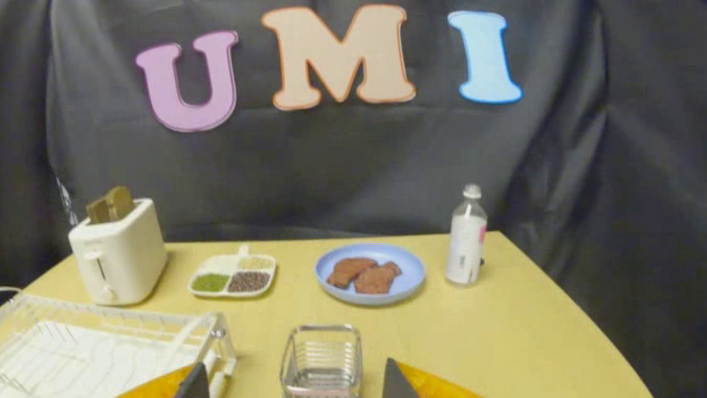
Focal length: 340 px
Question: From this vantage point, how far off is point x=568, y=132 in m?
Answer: 0.804 metres.

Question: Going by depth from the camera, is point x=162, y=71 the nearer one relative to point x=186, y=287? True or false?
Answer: False.

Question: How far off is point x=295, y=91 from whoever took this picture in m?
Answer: 0.812 metres.

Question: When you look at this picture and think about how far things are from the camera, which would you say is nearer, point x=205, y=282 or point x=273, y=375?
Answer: Point x=273, y=375.

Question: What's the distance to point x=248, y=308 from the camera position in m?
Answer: 0.533 metres.

